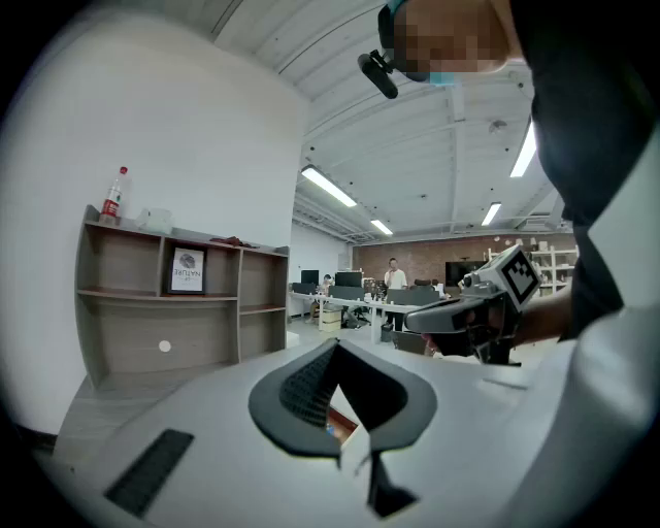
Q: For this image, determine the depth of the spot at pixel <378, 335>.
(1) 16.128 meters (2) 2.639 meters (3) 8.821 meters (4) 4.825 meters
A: (2) 2.639 meters
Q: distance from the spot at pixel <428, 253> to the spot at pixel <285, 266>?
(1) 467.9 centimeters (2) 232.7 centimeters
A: (1) 467.9 centimeters
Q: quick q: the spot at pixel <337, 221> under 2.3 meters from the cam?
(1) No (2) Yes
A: (1) No
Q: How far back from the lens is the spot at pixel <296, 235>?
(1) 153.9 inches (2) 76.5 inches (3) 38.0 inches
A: (1) 153.9 inches
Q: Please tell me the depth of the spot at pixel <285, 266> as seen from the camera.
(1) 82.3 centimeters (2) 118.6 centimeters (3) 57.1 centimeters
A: (1) 82.3 centimeters
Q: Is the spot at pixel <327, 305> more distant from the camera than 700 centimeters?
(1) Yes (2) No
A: (2) No
